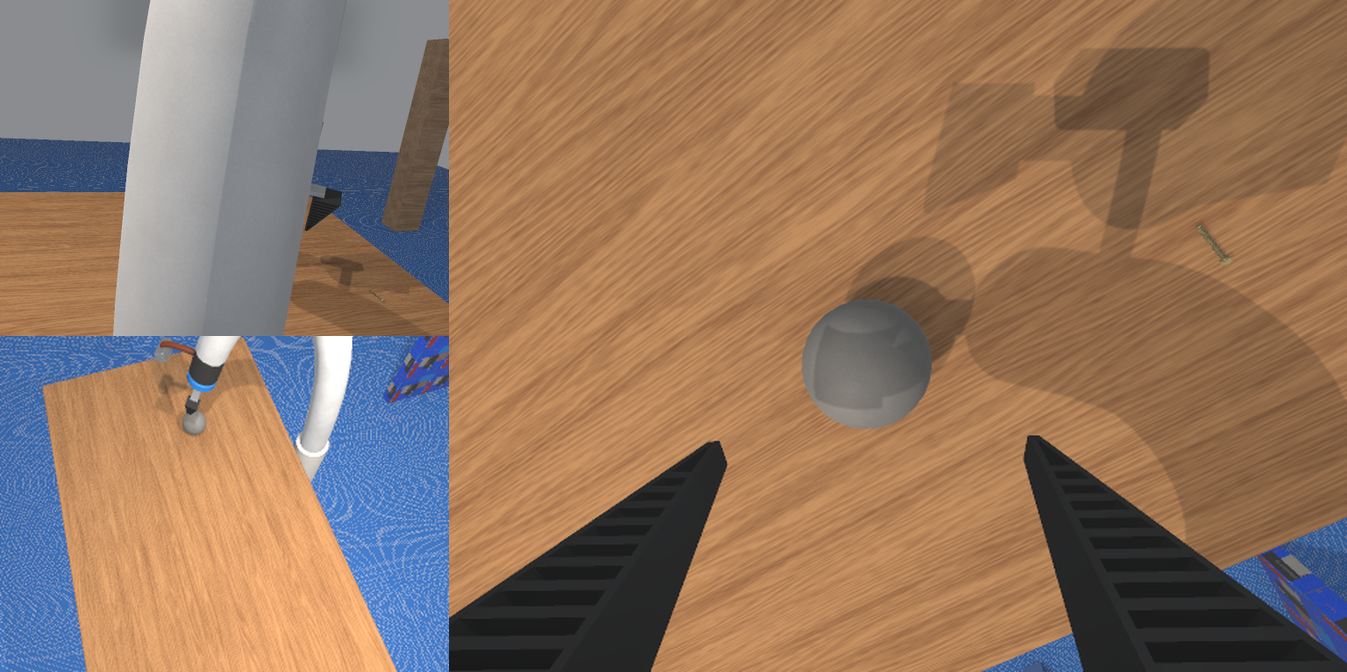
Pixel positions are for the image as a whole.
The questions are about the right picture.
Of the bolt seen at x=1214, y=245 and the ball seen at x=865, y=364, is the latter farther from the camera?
No
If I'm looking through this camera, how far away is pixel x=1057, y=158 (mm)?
209
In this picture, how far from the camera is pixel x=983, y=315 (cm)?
23.0
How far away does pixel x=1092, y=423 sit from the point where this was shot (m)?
0.241
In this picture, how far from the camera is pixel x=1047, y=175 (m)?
0.211
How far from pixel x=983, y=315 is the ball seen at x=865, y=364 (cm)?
8.8
